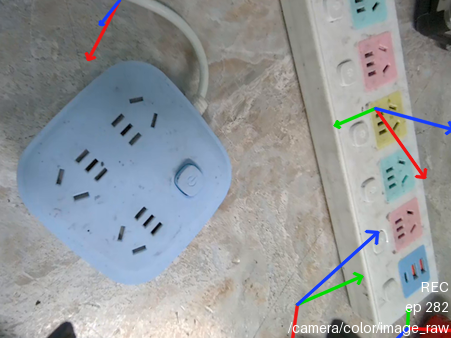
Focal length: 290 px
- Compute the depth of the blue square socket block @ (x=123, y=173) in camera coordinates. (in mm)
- 158mm.
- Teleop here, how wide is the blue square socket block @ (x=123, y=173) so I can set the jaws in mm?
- 97mm.
